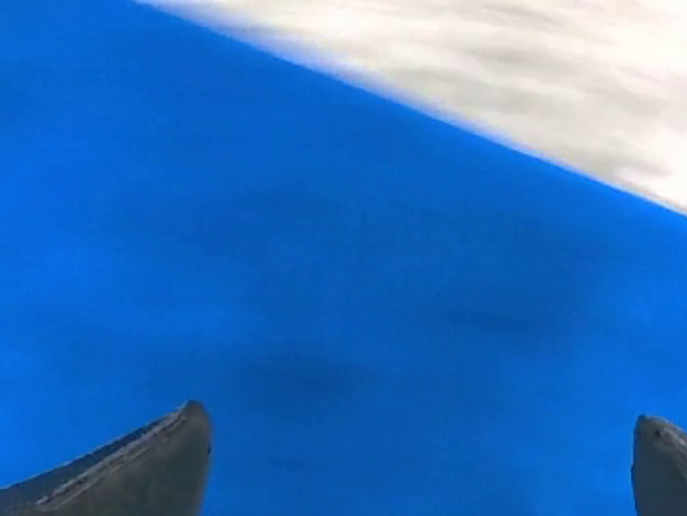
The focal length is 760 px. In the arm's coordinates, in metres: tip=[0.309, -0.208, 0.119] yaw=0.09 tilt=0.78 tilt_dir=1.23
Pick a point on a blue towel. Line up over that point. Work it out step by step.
Blue towel: at (422, 324)
Where the gripper would land: (312, 342)
Gap right in the picture ≈ 0.036 m
Gap up in the picture ≈ 0.004 m
Picture right, in the arm's axes = (cos(yaw), sin(yaw)) = (cos(0.09), sin(0.09)) = (0.996, 0.090)
Picture up, in the arm's axes = (-sin(yaw), cos(yaw)) = (-0.090, 0.996)
Move = gap right × picture right + gap up × picture up = 0.036 × (0.996, 0.090) + 0.004 × (-0.090, 0.996) = (0.035, 0.007) m
Goal = tip + move = (0.309, -0.208) + (0.035, 0.007) = (0.344, -0.201) m
Length of the move = √(0.035² + 0.007²) = 0.036 m
Lined up before the move (within 0.02 m)? 0.036 ≥ 0.02, so no
